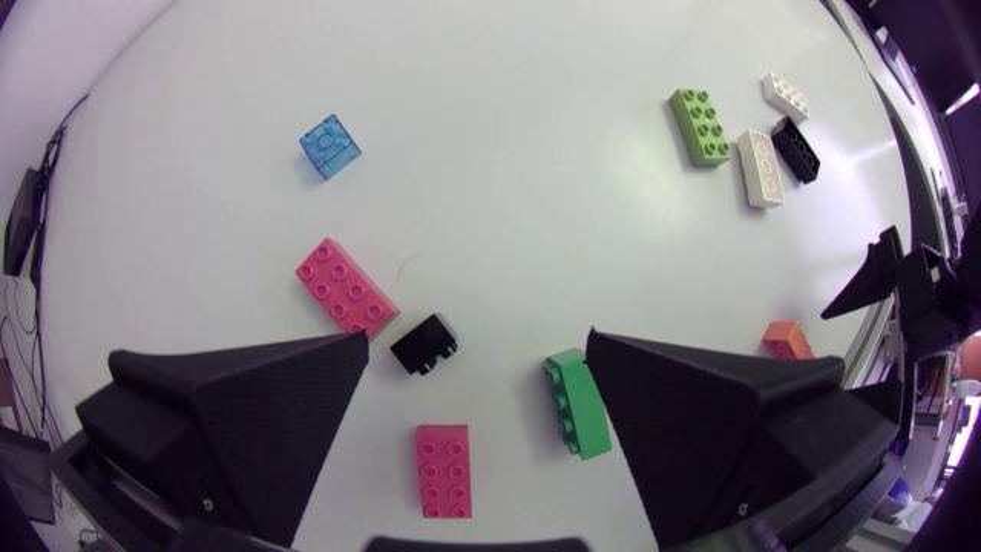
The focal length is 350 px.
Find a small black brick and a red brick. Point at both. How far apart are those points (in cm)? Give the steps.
Small black brick: pixel (422, 344), depth ≈ 17.7 cm
Red brick: pixel (350, 284), depth ≈ 19.3 cm
Offset in the image plane ≈ 5.4 cm
Depth offset = 19.3 - 17.7 = 1.6 cm
Distance = √(offset in the image plane² + depth offset²) = √(5.4² + 1.6²) = 5.6 cm
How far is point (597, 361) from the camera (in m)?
0.10
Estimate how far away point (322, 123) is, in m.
0.21
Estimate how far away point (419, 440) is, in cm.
17.9
